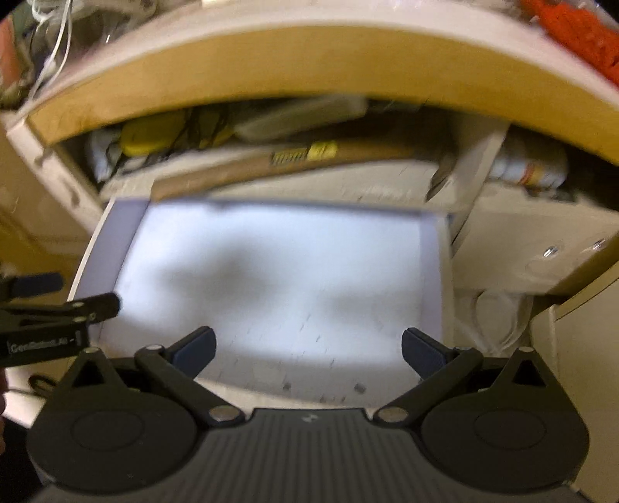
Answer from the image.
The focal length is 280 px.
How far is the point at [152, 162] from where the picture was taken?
26.4 cm
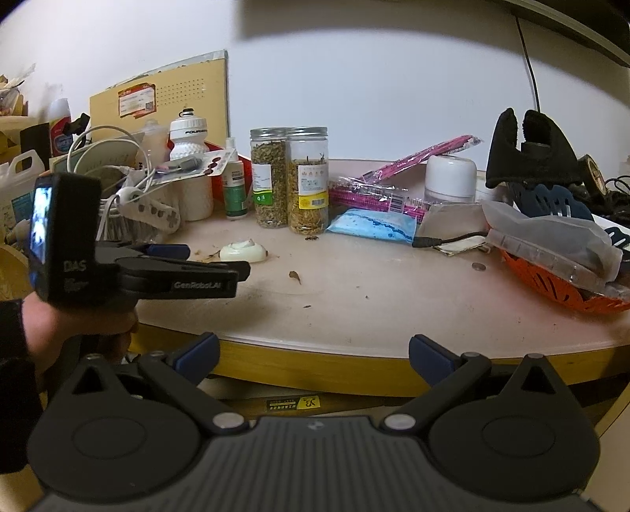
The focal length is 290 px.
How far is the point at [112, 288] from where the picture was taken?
14.7 cm
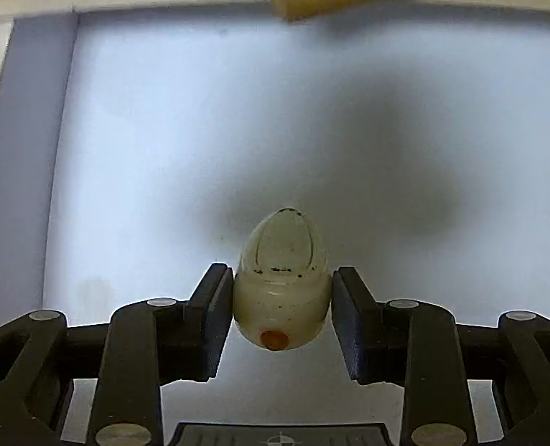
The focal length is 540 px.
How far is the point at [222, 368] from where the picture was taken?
18.1 cm
